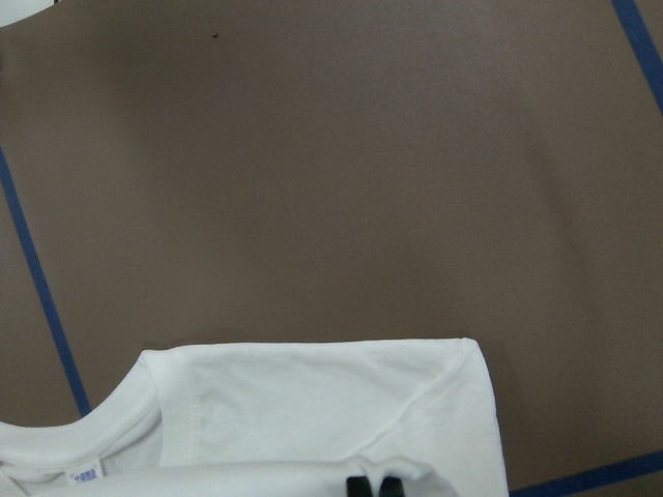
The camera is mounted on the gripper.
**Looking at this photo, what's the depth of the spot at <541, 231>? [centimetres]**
26.1 centimetres

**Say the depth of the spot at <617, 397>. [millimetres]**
252 millimetres

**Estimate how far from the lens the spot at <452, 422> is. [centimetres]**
27.0 centimetres

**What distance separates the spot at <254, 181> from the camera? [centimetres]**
30.0 centimetres

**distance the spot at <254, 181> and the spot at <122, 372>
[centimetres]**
15.7 centimetres

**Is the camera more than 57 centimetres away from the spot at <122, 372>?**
No

